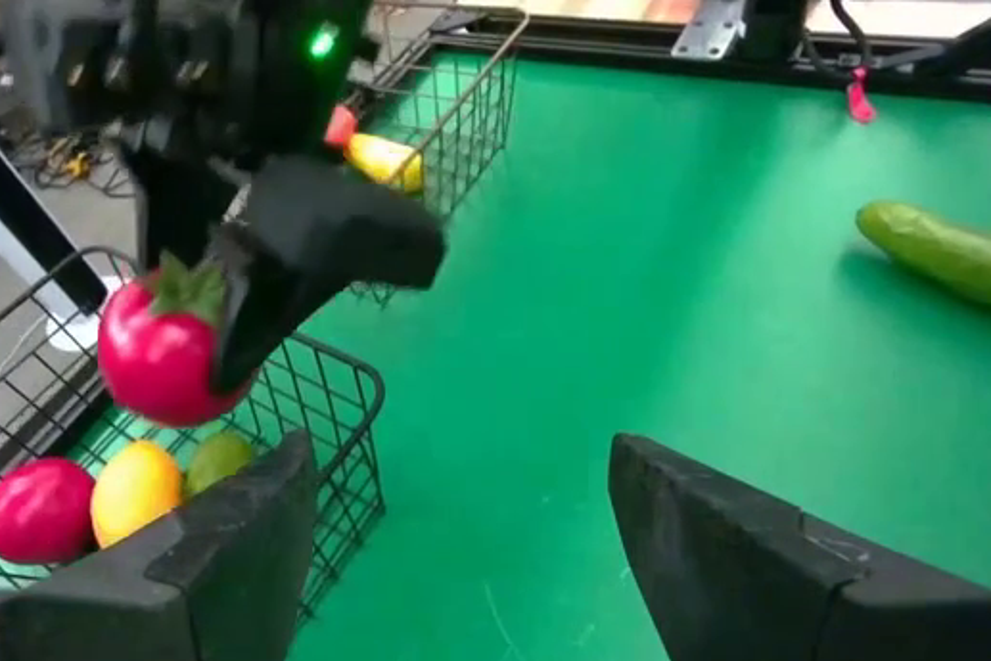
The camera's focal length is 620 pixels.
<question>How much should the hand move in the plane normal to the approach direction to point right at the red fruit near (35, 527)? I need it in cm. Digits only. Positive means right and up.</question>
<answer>-24.5, -18.0</answer>
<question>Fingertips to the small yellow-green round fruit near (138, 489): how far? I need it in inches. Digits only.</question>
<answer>13.2</answer>
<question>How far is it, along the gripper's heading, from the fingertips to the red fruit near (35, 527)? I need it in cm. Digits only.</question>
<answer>22.7</answer>
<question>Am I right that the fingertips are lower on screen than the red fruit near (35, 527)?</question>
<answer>no</answer>
